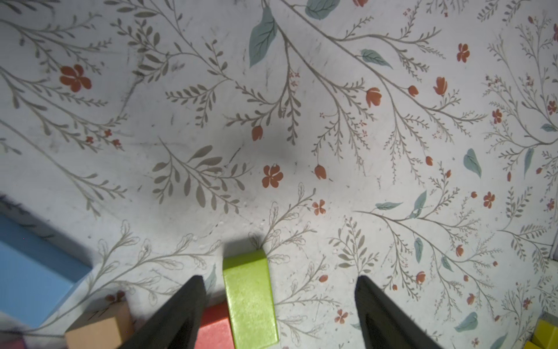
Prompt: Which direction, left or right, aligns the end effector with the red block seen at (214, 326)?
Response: Left

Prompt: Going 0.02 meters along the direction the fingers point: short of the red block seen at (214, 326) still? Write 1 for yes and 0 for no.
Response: 0

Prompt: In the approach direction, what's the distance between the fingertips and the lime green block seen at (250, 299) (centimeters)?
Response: Approx. 2.0 centimeters

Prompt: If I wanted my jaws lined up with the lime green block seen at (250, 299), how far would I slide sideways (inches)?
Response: Left 0.7 inches

